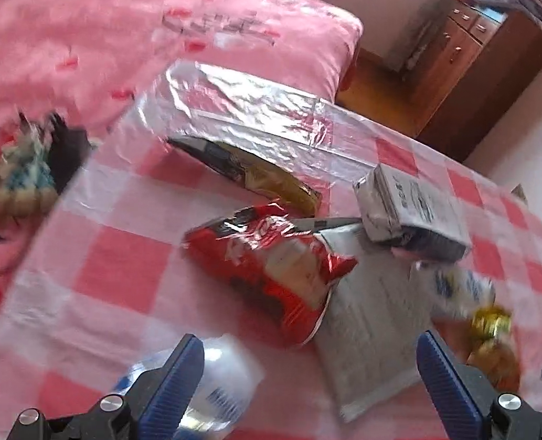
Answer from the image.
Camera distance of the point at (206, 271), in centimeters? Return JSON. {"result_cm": 21.5}
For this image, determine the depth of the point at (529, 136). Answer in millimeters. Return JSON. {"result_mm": 1013}
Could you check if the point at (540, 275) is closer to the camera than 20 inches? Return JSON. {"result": true}
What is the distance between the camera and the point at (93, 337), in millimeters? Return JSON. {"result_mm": 166}
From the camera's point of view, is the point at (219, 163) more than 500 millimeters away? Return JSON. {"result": false}
